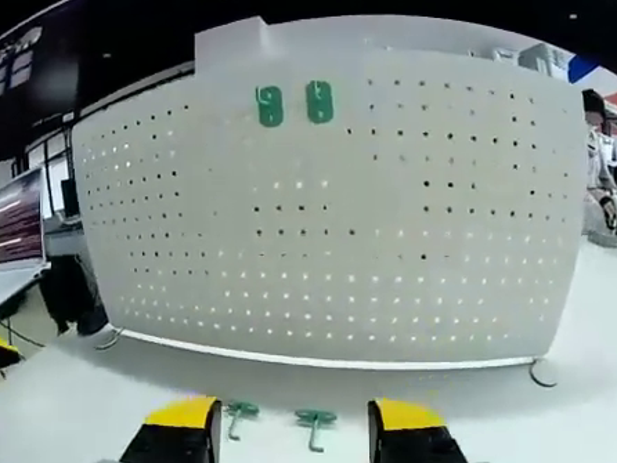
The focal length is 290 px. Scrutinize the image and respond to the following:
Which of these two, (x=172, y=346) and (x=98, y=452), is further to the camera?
(x=172, y=346)

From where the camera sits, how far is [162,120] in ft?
1.008

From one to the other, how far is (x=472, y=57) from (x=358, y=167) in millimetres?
180

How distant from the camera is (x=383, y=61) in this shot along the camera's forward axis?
0.821ft

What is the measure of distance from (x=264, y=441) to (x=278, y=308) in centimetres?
15.7

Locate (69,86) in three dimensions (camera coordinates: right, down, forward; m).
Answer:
(-0.472, -0.320, 0.393)

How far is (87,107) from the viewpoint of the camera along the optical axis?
346.5 centimetres

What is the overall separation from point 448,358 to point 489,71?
340 millimetres

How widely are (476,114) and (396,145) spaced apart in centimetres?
9.6

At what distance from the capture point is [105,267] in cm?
38.8

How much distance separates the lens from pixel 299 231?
0.312 m

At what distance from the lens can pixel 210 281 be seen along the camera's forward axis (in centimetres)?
35.0

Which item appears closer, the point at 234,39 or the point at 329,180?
the point at 329,180

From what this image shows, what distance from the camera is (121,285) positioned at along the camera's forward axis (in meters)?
0.389

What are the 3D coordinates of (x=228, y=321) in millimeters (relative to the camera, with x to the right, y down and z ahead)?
(-104, 117, 361)

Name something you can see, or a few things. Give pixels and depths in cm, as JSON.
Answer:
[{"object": "pegboard", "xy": [383, 230], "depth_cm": 29.4}, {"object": "mounted hooks", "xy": [320, 102], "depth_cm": 27.3}]

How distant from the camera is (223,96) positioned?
288mm

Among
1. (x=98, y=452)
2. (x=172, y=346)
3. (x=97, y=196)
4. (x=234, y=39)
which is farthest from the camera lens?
(x=234, y=39)
